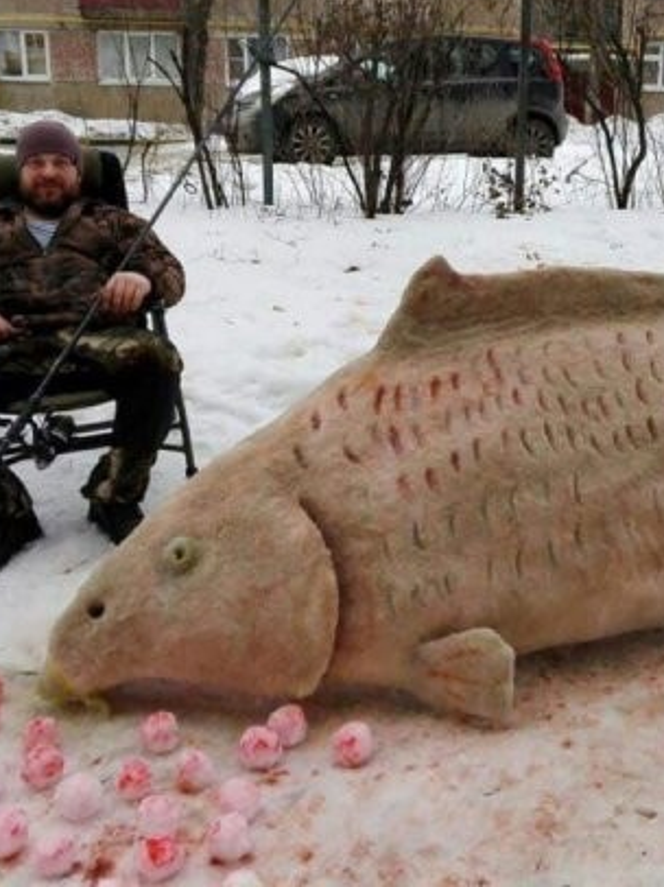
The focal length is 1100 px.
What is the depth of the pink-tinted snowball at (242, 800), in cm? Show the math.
Endpoints: (217, 798), (261, 798)
True span ≈ 7.5 cm
Span in the image = 261 − 217 = 44 px
Distance = focal length × true span / span in the image = 1100 × 7.5 / 44 = 187.5 cm
